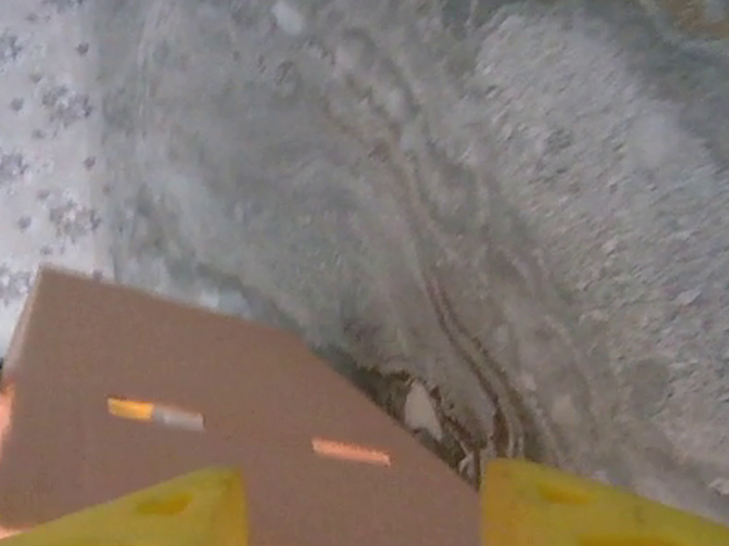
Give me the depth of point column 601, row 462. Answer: 18 centimeters
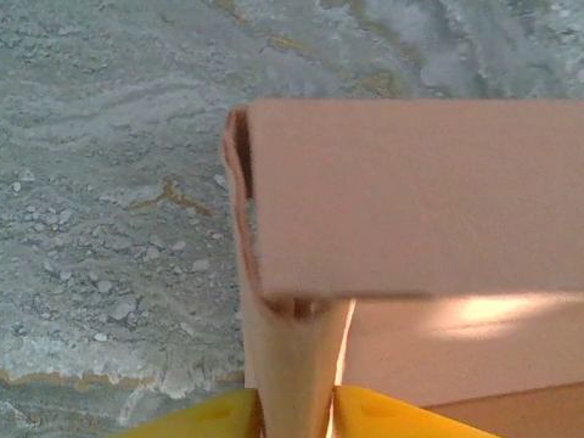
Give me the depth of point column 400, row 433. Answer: 7 centimeters
